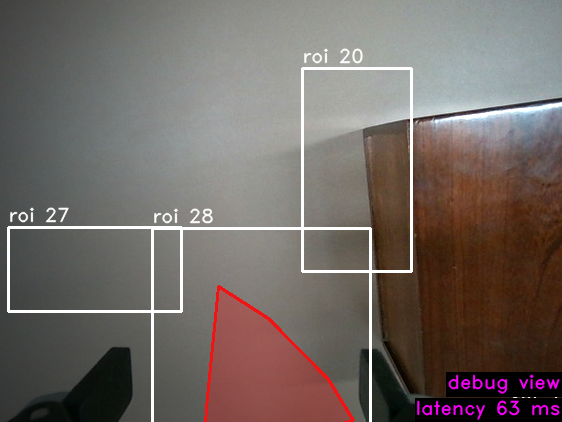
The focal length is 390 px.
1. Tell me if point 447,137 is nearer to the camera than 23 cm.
no
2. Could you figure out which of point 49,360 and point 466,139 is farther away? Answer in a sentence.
Between point 49,360 and point 466,139, the object deeper in the scene is point 49,360.
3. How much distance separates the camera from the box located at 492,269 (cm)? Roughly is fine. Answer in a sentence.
From the look of it, the box located at 492,269 is 39 cm from the camera.
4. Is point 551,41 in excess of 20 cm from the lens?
yes
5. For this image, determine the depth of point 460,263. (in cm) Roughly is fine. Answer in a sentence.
The distance from the camera to point 460,263 is 39 cm.
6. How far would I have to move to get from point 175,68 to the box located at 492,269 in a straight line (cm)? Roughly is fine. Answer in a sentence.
The distance of point 175,68 from the box located at 492,269 is about 49 cm.
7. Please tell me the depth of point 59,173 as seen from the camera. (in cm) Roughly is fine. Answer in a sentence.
The camera sees point 59,173 at a depth of 60 cm.
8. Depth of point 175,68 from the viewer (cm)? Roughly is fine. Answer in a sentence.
In camera coordinates, point 175,68 has a depth of 57 cm.
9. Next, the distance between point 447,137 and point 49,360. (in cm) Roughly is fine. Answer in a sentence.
Taking depth into account, point 447,137 and point 49,360 are 71 cm apart.
